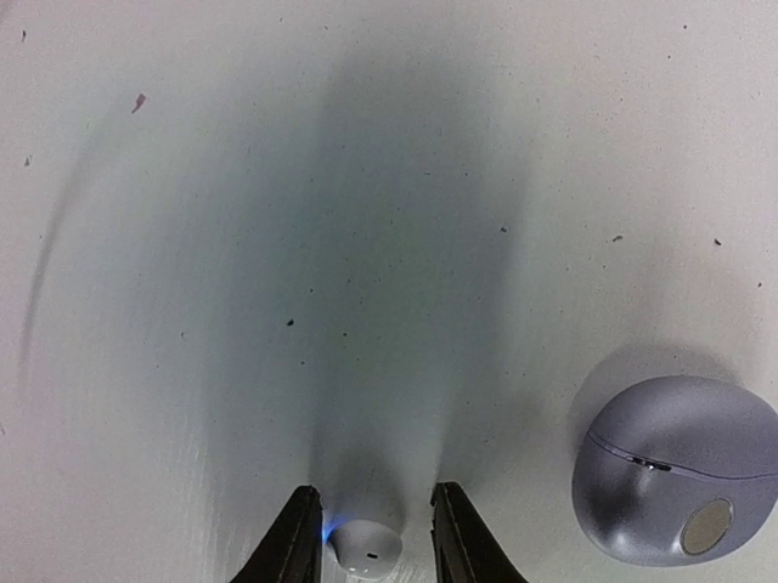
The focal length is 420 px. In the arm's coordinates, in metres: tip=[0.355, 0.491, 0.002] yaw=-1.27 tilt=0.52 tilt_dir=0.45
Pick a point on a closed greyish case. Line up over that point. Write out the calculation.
Closed greyish case: at (681, 486)
Spot straight below the gripper: (379, 500)
Gap right in the image ≈ 0.066 m
Gap up in the image ≈ 0.009 m
Image right, in the arm's axes = (cos(yaw), sin(yaw)) = (cos(-1.27), sin(-1.27)) = (0.296, -0.955)
Image up, in the arm's axes = (-sin(yaw), cos(yaw)) = (0.955, 0.296)
Move = gap right * image right + gap up * image up = 0.066 * (0.296, -0.955) + 0.009 * (0.955, 0.296) = (0.028, -0.060) m
New position = tip + move = (0.355, 0.491) + (0.028, -0.060) = (0.383, 0.431) m
Distance to move = sqrt(0.028^2 + (-0.060)^2) = 0.066 m
Lined up already (within 0.02 m)? 0.066 >= 0.02, so no
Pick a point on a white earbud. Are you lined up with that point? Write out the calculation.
White earbud: at (365, 550)
Spot straight below the gripper: (379, 500)
Gap right in the image ≈ -0.004 m
Gap up in the image ≈ -0.017 m
Image right, in the arm's axes = (cos(yaw), sin(yaw)) = (cos(-1.27), sin(-1.27)) = (0.296, -0.955)
Image up, in the arm's axes = (-sin(yaw), cos(yaw)) = (0.955, 0.296)
Move = gap right * image right + gap up * image up = -0.004 * (0.296, -0.955) + (-0.017) * (0.955, 0.296) = (-0.017, -0.001) m
New position = tip + move = (0.355, 0.491) + (-0.017, -0.001) = (0.338, 0.490) m
Distance to move = sqrt((-0.017)^2 + (-0.001)^2) = 0.017 m
Lined up (within 0.02 m)? 0.017 < 0.02, so yes
